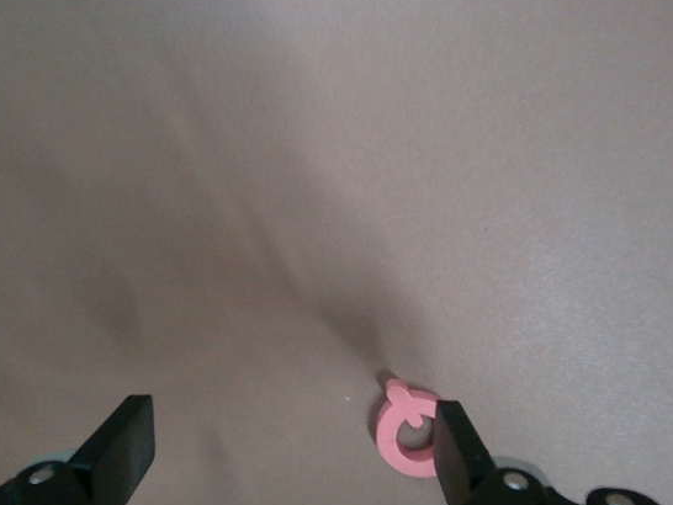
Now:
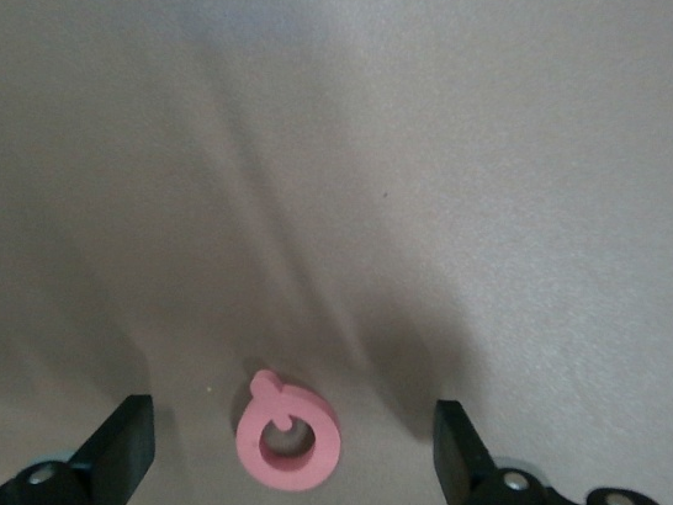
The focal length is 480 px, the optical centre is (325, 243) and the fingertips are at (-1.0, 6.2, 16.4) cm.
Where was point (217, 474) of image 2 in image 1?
[358, 469]
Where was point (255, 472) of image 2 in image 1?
[394, 463]
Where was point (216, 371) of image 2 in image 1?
[352, 383]
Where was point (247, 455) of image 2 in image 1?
[386, 449]
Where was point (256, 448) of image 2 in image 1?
[394, 444]
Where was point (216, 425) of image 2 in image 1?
[355, 427]
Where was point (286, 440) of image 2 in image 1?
[414, 436]
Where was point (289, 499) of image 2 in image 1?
[420, 485]
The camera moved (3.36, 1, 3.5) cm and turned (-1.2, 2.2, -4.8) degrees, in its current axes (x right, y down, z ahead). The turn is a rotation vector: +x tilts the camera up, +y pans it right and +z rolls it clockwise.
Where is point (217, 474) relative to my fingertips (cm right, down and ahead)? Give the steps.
Same point in image 1: (358, 469)
Lens distortion: small
With the camera's turn undone = (358, 469) rotated by (1.2, -2.2, 4.8) degrees = (321, 458)
Shift in x = 321 - 217 = 104 px
Pixels from centre = 321 - 325 = -4 px
Depth = (focal length * move right - pixels from centre * move ahead) / shift = (480 * 3.36 - (-4) * 3.5) / 104 = (1612.8 - (-14)) / 104 = 1626.8 / 104 = 15.6 cm
Right of the camera = (x - centre x) * depth / focal length = (217 - 325) * 15.6 / 480 = -3.5 cm
Down from the camera = (y - centre y) * depth / focal length = (474 - 243) * 15.6 / 480 = 7.5 cm
From the fingertips = (right, down, depth) - fingertips = (-3.5, 7.5, 15.6) - (-1.0, 6.2, 16.4) = (-2.5, 1.3, -0.8) cm
Is that point where the fingertips would close? maybe
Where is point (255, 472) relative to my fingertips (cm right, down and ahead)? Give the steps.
Same point in image 1: (394, 463)
Lens distortion: small
With the camera's turn undone = (394, 463) rotated by (1.2, -2.2, 4.8) degrees = (357, 454)
Shift in x = 357 - 255 = 102 px
Pixels from centre = 357 - 325 = 32 px
Depth = (focal length * move right - pixels from centre * move ahead) / shift = (480 * 3.36 - 32 * 3.5) / 102 = (1612.8 - 112) / 102 = 1500.8 / 102 = 14.7 cm
Right of the camera = (x - centre x) * depth / focal length = (255 - 325) * 14.7 / 480 = -2.1 cm
Down from the camera = (y - centre y) * depth / focal length = (472 - 243) * 14.7 / 480 = 7.0 cm
From the fingertips = (right, down, depth) - fingertips = (-2.1, 7.0, 14.7) - (-1.0, 6.2, 16.4) = (-1.1, 0.8, -1.7) cm
Is that point where the fingertips would close? yes
